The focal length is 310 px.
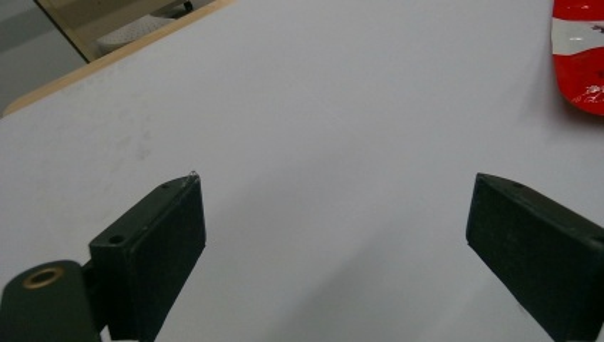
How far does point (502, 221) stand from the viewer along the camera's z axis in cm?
8.2

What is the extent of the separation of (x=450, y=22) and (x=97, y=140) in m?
0.33

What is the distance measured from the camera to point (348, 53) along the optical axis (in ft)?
0.89

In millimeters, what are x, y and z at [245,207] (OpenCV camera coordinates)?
(-34, 23, 192)

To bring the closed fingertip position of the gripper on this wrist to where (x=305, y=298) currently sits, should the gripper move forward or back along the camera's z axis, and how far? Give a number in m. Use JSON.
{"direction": "forward", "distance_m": 0.039}

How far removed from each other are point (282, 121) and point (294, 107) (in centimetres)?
1.7

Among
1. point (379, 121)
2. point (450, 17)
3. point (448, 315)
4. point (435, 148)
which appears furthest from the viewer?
point (450, 17)

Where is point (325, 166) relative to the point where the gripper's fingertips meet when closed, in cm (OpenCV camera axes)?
(0.5, -0.9, 8.7)

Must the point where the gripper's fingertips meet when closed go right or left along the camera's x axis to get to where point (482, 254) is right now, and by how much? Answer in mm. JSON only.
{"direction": "right", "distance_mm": 43}

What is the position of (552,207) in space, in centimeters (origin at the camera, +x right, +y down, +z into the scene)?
(6.0, 0.9, 7.3)

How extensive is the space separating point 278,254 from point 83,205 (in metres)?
0.15

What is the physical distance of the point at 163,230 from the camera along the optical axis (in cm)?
7.2

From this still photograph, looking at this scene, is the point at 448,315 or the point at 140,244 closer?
the point at 140,244

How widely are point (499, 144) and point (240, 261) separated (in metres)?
0.17

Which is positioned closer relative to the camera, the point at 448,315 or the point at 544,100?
the point at 448,315

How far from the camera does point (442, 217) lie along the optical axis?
162 millimetres

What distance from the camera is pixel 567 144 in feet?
0.57

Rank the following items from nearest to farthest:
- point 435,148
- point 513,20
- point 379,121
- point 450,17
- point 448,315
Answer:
point 448,315, point 435,148, point 379,121, point 513,20, point 450,17

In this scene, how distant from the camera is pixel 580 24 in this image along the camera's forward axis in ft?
0.75

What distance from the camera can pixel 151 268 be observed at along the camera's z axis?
0.07 metres

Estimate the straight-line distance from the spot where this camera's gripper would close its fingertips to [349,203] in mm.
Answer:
70

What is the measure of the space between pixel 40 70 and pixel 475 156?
1.42 metres

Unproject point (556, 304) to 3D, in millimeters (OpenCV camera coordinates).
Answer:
(56, 30, 68)

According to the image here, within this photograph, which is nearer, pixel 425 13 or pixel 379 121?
pixel 379 121

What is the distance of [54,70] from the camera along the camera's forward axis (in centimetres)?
111.9

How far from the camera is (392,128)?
0.21 m

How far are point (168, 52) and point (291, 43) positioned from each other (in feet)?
0.47
